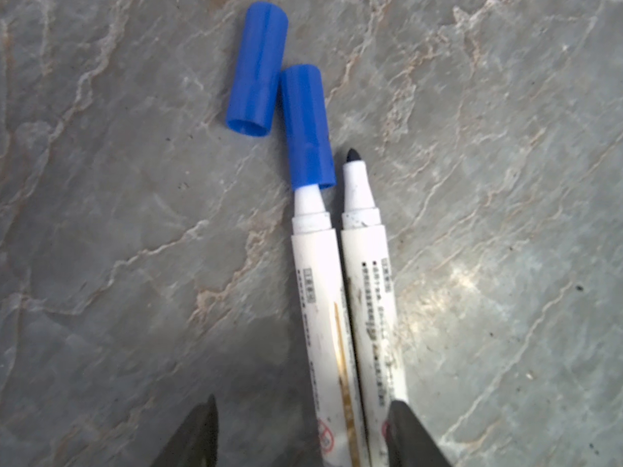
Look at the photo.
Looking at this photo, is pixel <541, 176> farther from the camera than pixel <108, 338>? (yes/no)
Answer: yes
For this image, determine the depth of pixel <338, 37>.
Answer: approximately 11.5cm
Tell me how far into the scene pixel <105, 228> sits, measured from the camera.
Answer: approximately 10.2cm
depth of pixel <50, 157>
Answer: approximately 10.0cm
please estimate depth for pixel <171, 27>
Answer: approximately 10.6cm
